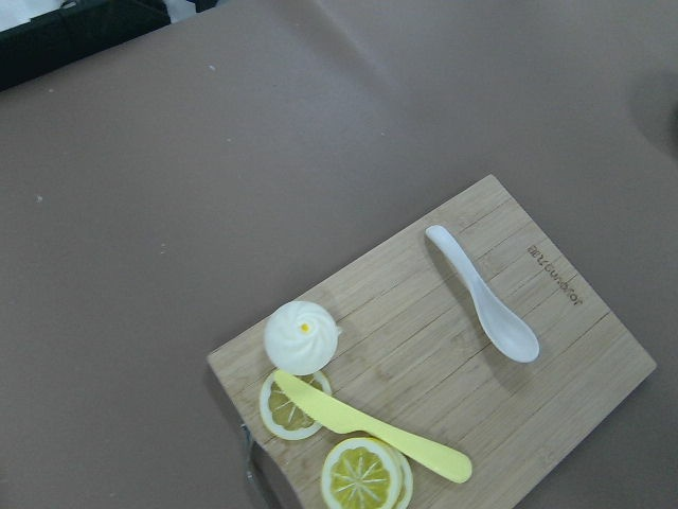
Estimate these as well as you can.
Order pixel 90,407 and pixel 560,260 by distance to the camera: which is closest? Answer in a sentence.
For pixel 90,407 versus pixel 560,260, closer to the camera is pixel 90,407.

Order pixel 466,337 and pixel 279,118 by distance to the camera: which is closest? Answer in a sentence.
For pixel 466,337 versus pixel 279,118, closer to the camera is pixel 466,337.

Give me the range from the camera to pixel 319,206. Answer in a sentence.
Measured from the camera, pixel 319,206 is 48.3cm away.

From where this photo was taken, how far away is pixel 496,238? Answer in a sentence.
The scene depth at pixel 496,238 is 47.6cm.

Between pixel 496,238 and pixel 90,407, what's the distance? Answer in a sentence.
Pixel 496,238 and pixel 90,407 sit about 38.4cm from each other.

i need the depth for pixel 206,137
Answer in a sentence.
The estimated depth of pixel 206,137 from the camera is 49.6cm.

